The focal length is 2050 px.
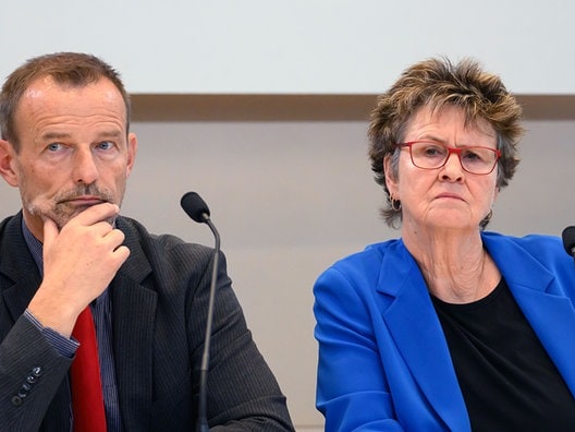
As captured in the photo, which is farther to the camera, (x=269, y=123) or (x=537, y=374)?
(x=269, y=123)

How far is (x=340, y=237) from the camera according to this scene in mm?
7548

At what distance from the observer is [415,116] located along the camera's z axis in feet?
16.2

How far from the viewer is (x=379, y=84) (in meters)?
6.79

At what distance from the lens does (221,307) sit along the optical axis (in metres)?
4.48

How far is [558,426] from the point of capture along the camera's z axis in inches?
179

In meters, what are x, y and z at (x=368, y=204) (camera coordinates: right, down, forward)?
(0.30, -0.04, 7.58)

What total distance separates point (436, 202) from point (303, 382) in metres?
2.89

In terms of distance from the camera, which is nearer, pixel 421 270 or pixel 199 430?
pixel 199 430

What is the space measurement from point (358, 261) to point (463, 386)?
18.2 inches

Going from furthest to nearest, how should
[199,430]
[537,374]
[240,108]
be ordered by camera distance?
[240,108] → [537,374] → [199,430]

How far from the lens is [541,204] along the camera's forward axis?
774cm

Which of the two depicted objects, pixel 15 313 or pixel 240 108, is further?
pixel 240 108

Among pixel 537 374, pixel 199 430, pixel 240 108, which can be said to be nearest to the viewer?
pixel 199 430

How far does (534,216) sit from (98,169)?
3776 mm

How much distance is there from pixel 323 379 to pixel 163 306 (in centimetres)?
42

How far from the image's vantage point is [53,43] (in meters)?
6.48

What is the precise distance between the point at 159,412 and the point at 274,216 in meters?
3.20

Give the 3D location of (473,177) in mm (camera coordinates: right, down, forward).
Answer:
(435, -91, 4810)

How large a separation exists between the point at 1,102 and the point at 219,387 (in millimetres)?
783

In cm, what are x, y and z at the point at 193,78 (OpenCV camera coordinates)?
(-31, -45, 666)

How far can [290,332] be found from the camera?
7.54 m

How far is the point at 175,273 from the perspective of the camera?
14.8 ft
